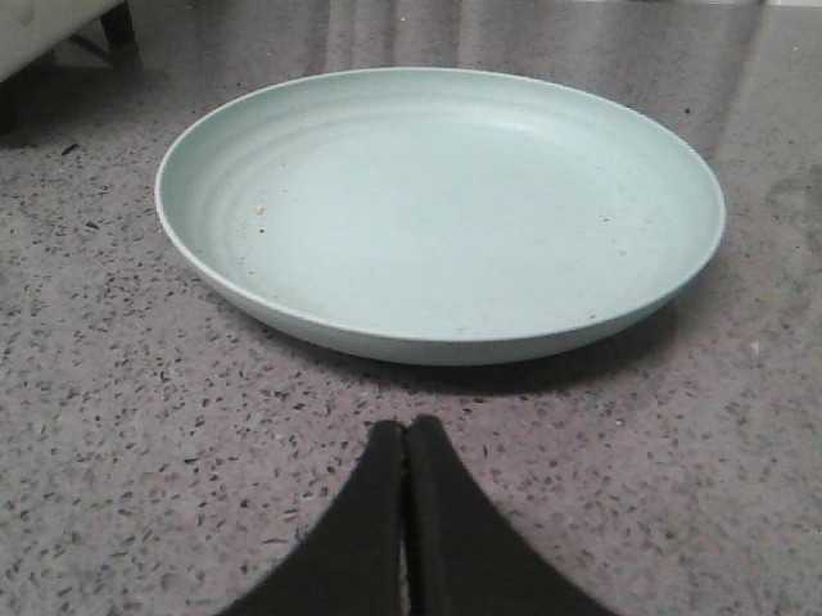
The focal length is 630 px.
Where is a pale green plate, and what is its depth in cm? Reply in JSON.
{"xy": [437, 207], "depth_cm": 25.8}
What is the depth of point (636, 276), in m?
0.223
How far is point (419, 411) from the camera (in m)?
0.177
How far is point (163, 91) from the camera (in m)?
0.354
